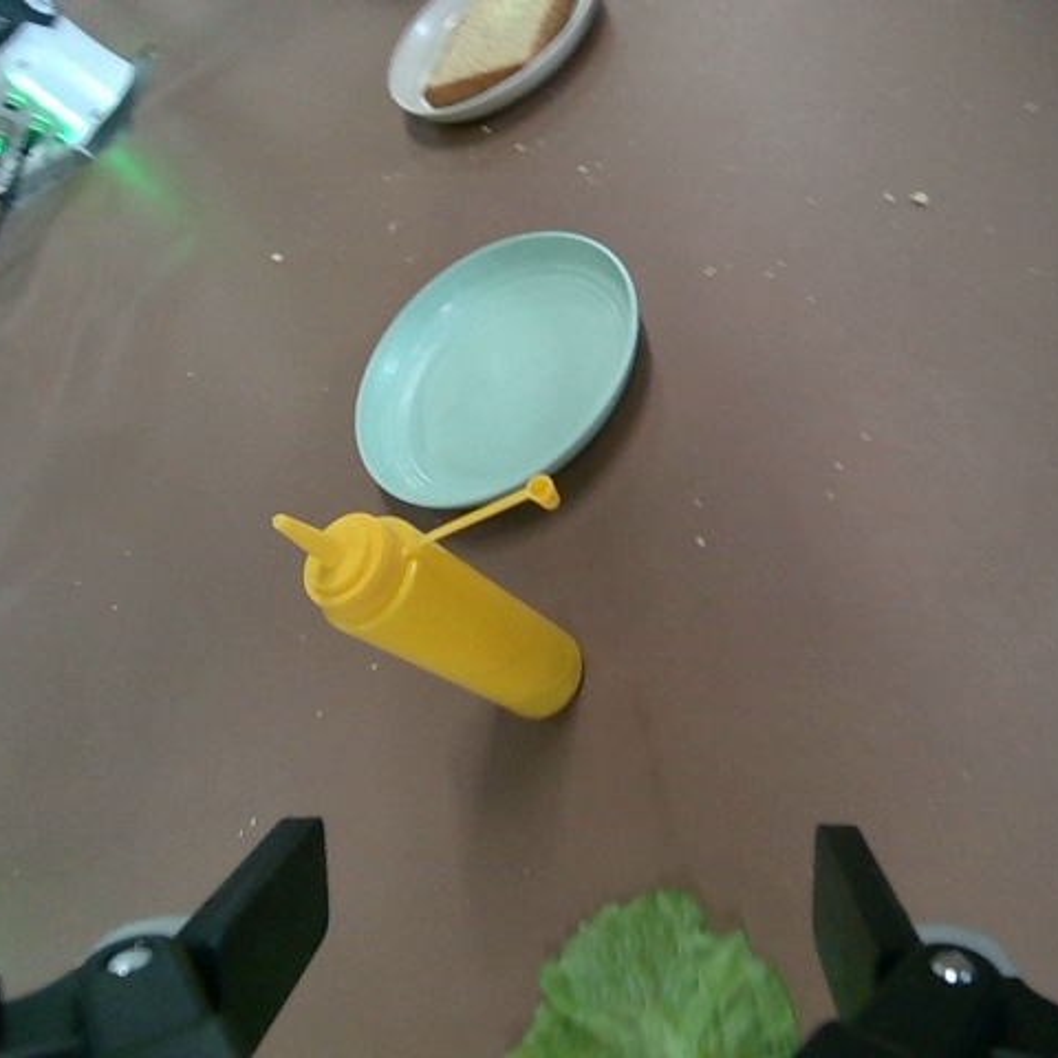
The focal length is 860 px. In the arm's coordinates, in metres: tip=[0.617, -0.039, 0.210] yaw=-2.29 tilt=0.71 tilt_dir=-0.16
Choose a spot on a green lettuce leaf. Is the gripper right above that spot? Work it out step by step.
Green lettuce leaf: pixel (644, 981)
Spot straight below the gripper: (827, 897)
Error right in the image ≈ -0.074 m
Error up in the image ≈ -0.029 m
Image right, in the arm's axes = (cos(yaw), sin(yaw)) = (cos(-2.29), sin(-2.29)) = (-0.659, -0.752)
Image up, in the arm's axes = (-sin(yaw), cos(yaw)) = (0.752, -0.659)
Move = error right × image right + error up × image up = -0.074 × (-0.659, -0.752) + (-0.029) × (0.752, -0.659) = (0.027, 0.075) m
Goal = tip + move = (0.617, -0.039) + (0.027, 0.075) = (0.644, 0.036) m
Length of the move = √(0.027² + 0.075²) = 0.080 m
Lined up (within 0.02 m)? 0.080 ≥ 0.02, so no
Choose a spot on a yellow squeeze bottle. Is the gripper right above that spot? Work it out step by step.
Yellow squeeze bottle: pixel (380, 578)
Spot straight below the gripper: (827, 897)
Error right in the image ≈ -0.110 m
Error up in the image ≈ 0.100 m
Image right, in the arm's axes = (cos(yaw), sin(yaw)) = (cos(-2.29), sin(-2.29)) = (-0.659, -0.752)
Image up, in the arm's axes = (-sin(yaw), cos(yaw)) = (0.752, -0.659)
Move = error right × image right + error up × image up = -0.110 × (-0.659, -0.752) + 0.100 × (0.752, -0.659) = (0.148, 0.017) m
Goal = tip + move = (0.617, -0.039) + (0.148, 0.017) = (0.765, -0.022) m
Length of the move = √(0.148² + 0.017²) = 0.149 m
Lined up (within 0.02 m)? 0.149 ≥ 0.02, so no
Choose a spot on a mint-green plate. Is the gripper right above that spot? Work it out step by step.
Mint-green plate: pixel (503, 364)
Spot straight below the gripper: (827, 897)
Error right in the image ≈ -0.168 m
Error up in the image ≈ 0.319 m
Image right, in the arm's axes = (cos(yaw), sin(yaw)) = (cos(-2.29), sin(-2.29)) = (-0.659, -0.752)
Image up, in the arm's axes = (-sin(yaw), cos(yaw)) = (0.752, -0.659)
Move = error right × image right + error up × image up = -0.168 × (-0.659, -0.752) + 0.319 × (0.752, -0.659) = (0.351, -0.084) m
Goal = tip + move = (0.617, -0.039) + (0.351, -0.084) = (0.968, -0.123) m
Length of the move = √(0.351² + (-0.084)²) = 0.361 m
Lined up (within 0.02 m)? 0.361 ≥ 0.02, so no
